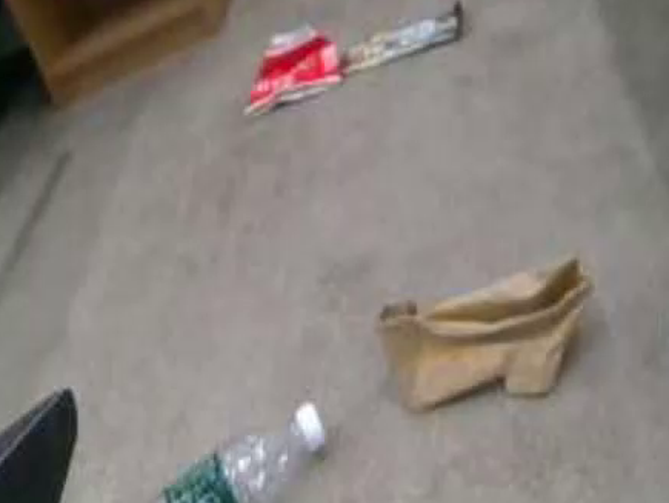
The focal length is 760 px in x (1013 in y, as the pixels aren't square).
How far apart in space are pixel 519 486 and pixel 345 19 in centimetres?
85.4

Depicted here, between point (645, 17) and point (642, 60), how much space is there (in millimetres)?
80

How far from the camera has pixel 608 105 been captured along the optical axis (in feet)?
2.820

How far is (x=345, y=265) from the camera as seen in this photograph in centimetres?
86.6

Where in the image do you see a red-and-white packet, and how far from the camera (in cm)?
(296, 71), 119.7 cm

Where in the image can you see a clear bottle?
[226, 482]

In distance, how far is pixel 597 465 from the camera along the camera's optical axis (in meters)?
0.577

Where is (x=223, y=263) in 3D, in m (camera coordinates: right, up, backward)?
(-0.142, -0.012, -0.968)

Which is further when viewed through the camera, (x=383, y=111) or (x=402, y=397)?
(x=383, y=111)

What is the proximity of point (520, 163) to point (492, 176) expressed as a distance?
32 mm

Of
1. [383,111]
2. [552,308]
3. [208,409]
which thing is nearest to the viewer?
[552,308]

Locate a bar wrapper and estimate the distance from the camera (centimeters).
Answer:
(411, 36), 115.8 centimeters

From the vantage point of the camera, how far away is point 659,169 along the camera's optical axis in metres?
0.760

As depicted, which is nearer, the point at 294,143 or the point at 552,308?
the point at 552,308

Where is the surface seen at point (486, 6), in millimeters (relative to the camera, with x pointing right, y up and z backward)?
(228, 277, -1137)

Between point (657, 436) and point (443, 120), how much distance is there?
481 mm

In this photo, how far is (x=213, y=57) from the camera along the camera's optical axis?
144.4 centimetres

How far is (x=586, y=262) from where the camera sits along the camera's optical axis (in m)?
0.717

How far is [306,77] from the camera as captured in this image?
1184mm

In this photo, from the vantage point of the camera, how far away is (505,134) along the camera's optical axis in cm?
90.7
